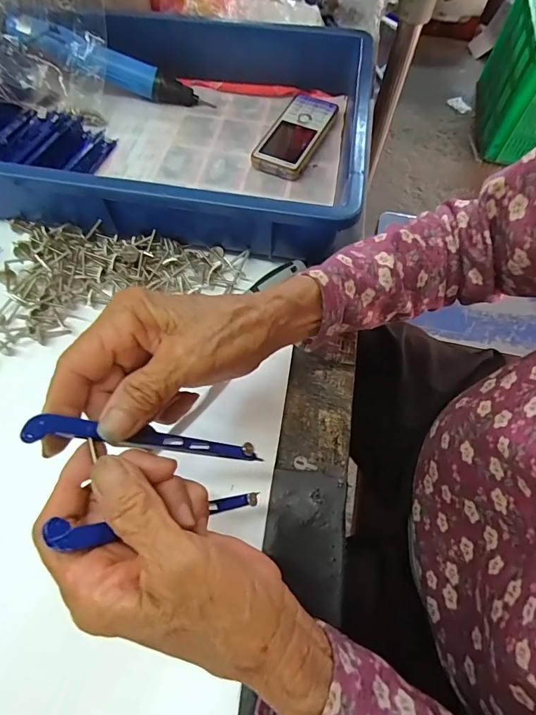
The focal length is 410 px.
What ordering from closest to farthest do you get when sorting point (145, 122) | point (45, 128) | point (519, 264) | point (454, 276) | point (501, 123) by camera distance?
1. point (519, 264)
2. point (454, 276)
3. point (45, 128)
4. point (145, 122)
5. point (501, 123)

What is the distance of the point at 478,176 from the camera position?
150.5cm

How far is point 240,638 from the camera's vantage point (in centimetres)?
15.3

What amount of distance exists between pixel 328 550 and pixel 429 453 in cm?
10.8

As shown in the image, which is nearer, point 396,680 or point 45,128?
point 396,680

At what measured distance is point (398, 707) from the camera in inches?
7.10

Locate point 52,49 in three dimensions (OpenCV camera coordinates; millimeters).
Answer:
(-241, -345, 440)

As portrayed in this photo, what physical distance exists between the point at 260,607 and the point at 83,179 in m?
0.33

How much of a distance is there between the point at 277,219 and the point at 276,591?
10.05 inches

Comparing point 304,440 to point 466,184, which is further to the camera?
point 466,184

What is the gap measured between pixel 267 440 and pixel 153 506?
0.461 feet

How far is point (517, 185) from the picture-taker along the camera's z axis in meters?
0.24

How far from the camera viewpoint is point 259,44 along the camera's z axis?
1.536ft

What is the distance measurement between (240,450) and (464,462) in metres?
0.15

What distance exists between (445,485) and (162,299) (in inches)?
9.06

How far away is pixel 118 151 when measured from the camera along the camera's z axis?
17.89 inches

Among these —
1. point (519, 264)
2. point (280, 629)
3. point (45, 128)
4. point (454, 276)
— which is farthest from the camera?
point (45, 128)

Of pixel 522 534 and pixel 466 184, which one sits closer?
pixel 522 534

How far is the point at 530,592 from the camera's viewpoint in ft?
0.71

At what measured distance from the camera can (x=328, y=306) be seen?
0.25 m

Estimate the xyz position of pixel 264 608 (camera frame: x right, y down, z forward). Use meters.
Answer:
(-0.002, 0.096, 0.161)

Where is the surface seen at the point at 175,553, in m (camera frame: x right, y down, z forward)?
(-0.034, 0.072, 0.152)

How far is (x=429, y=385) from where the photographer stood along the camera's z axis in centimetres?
40.6
